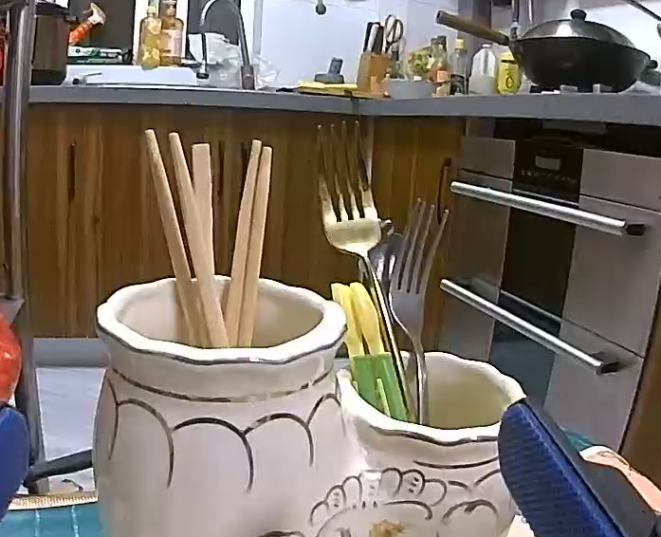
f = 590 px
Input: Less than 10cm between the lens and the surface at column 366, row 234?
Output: no
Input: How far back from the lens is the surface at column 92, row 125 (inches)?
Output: About 55.1in from the camera.
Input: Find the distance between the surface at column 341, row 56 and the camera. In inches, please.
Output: Its depth is about 82.1in.
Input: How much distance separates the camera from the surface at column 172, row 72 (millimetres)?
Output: About 1931mm.
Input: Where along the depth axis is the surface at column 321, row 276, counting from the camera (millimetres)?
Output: Around 1720mm.
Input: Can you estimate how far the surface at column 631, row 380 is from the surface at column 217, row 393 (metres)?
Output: Around 0.802m, point to point.
